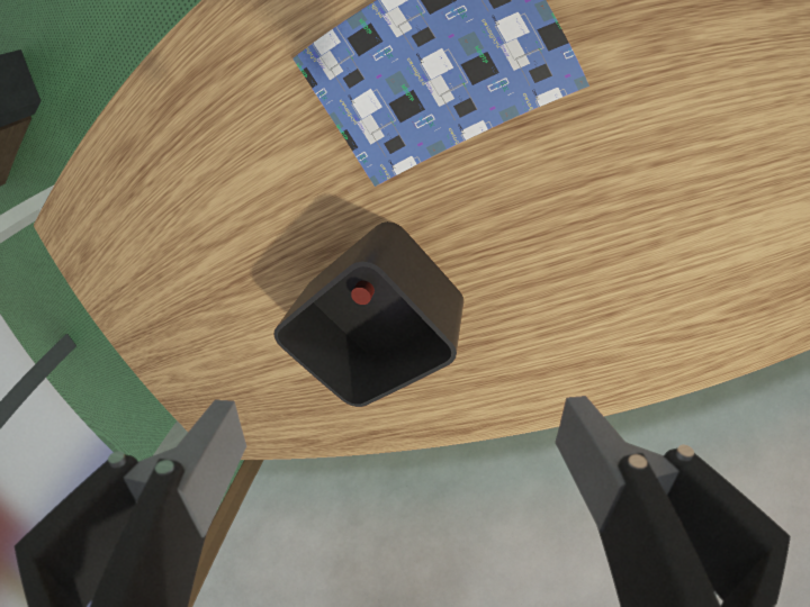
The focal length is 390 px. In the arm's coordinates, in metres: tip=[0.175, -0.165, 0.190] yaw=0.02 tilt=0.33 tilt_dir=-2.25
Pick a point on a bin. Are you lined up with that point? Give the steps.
Bin: at (378, 328)
Where the gripper would land: (462, 185)
Gap right in the image ≈ -0.071 m
Gap up in the image ≈ -0.150 m
Image right, in the arm's axes = (cos(yaw), sin(yaw)) = (cos(0.02), sin(0.02)) = (1.000, 0.020)
Image up, in the arm's axes = (-sin(yaw), cos(yaw)) = (-0.020, 1.000)
Move = gap right * image right + gap up * image up = -0.071 * (1.000, 0.020) + (-0.150) * (-0.020, 1.000) = (-0.068, -0.151) m
Target = tip + move = (0.175, -0.165) + (-0.068, -0.151) = (0.107, -0.316) m
Distance to move = sqrt((-0.068)^2 + (-0.151)^2) = 0.166 m
Lined up (within 0.02 m)? 0.166 >= 0.02, so no
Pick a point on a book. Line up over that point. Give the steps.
Book: at (435, 74)
Where the gripper would land: (462, 185)
Gap right in the image ≈ -0.021 m
Gap up in the image ≈ 0.085 m
Image right, in the arm's axes = (cos(yaw), sin(yaw)) = (cos(0.02), sin(0.02)) = (1.000, 0.020)
Image up, in the arm's axes = (-sin(yaw), cos(yaw)) = (-0.020, 1.000)
Move = gap right * image right + gap up * image up = -0.021 * (1.000, 0.020) + 0.085 * (-0.020, 1.000) = (-0.023, 0.085) m
Target = tip + move = (0.175, -0.165) + (-0.023, 0.085) = (0.152, -0.080) m
Distance to move = sqrt((-0.023)^2 + 0.085^2) = 0.088 m
Lined up to begin with (within 0.02 m)? 0.088 >= 0.02, so no
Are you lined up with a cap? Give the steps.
Cap: at (362, 292)
Where the gripper would land: (462, 185)
Gap right in the image ≈ -0.081 m
Gap up in the image ≈ -0.100 m
Image right, in the arm's axes = (cos(yaw), sin(yaw)) = (cos(0.02), sin(0.02)) = (1.000, 0.020)
Image up, in the arm's axes = (-sin(yaw), cos(yaw)) = (-0.020, 1.000)
Move = gap right * image right + gap up * image up = -0.081 * (1.000, 0.020) + (-0.100) * (-0.020, 1.000) = (-0.079, -0.102) m
Target = tip + move = (0.175, -0.165) + (-0.079, -0.102) = (0.096, -0.267) m
Distance to move = sqrt((-0.079)^2 + (-0.102)^2) = 0.129 m
Lined up (within 0.02 m)? 0.129 >= 0.02, so no
